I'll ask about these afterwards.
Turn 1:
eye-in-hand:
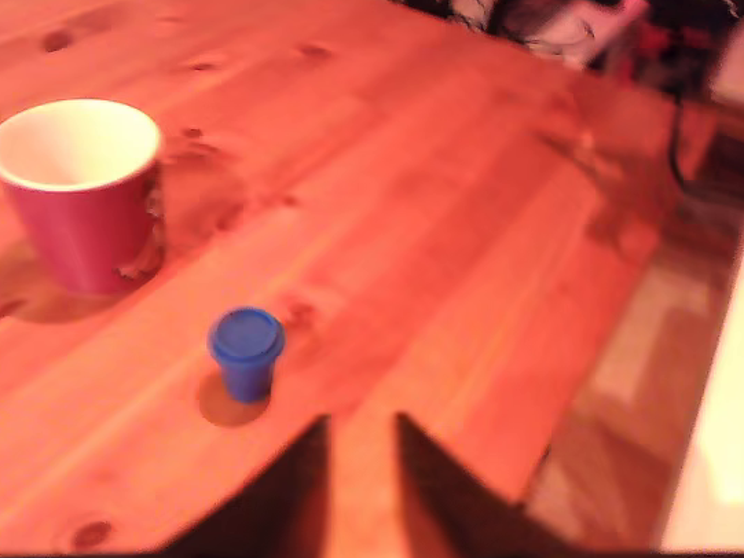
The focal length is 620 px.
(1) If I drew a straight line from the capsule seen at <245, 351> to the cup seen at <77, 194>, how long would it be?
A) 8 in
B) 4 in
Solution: B) 4 in
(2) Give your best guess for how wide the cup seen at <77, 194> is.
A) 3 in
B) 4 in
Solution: A) 3 in
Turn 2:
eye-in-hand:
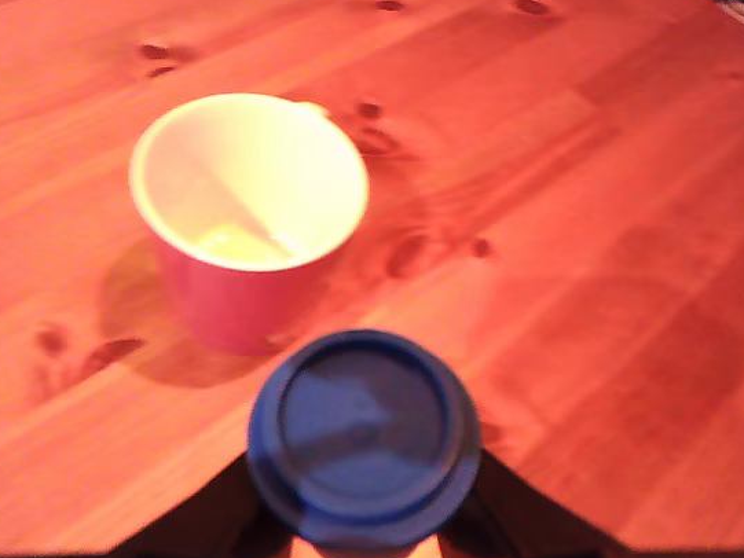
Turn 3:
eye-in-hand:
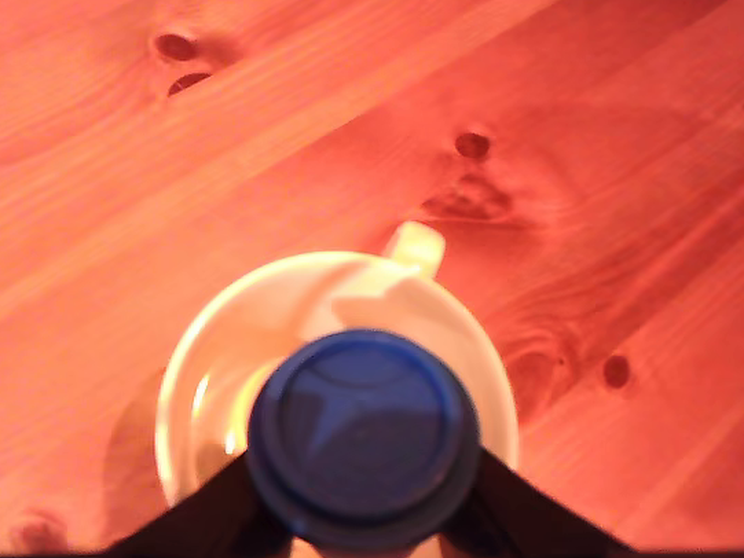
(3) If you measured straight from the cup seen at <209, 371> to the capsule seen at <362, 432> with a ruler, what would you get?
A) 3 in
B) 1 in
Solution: A) 3 in
